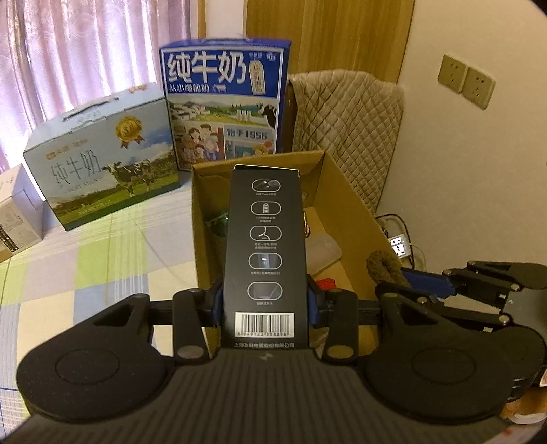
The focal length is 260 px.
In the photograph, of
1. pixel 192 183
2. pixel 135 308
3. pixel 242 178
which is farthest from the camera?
pixel 192 183

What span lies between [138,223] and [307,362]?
0.460 meters

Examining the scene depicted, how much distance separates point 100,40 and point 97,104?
36.09 inches

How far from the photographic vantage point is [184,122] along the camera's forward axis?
17.89 inches

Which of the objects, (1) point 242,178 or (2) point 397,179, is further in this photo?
(2) point 397,179

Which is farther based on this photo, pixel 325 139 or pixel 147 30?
pixel 147 30

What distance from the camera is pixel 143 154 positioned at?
41.1 centimetres

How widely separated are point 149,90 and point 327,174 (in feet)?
1.140

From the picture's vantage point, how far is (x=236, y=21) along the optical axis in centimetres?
43.8

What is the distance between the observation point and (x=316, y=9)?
0.421 meters

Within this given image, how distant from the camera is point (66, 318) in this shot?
296 millimetres

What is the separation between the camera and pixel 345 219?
1.217 ft

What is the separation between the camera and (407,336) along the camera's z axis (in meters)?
0.060

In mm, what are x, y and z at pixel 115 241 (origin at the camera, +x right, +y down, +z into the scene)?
(-277, 44, 408)

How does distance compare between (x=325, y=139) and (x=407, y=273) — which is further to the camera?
(x=325, y=139)

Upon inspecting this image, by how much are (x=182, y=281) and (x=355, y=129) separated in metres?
0.579

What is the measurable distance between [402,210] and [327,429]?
91.1cm

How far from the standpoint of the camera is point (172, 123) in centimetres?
45.9

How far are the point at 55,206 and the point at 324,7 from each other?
0.701m

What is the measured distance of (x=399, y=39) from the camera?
0.534 meters

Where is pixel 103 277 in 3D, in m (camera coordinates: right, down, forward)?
(-0.274, 0.100, 0.358)

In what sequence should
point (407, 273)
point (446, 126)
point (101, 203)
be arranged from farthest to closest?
1. point (446, 126)
2. point (101, 203)
3. point (407, 273)

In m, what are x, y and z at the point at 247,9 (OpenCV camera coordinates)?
(-0.038, -0.410, 0.379)
